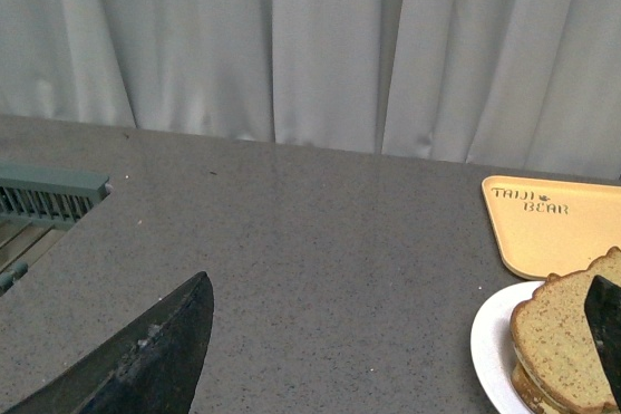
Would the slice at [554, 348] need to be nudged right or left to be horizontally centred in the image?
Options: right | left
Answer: left
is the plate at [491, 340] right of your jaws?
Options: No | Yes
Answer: Yes
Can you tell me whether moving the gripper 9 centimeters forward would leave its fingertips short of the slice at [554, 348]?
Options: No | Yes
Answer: Yes
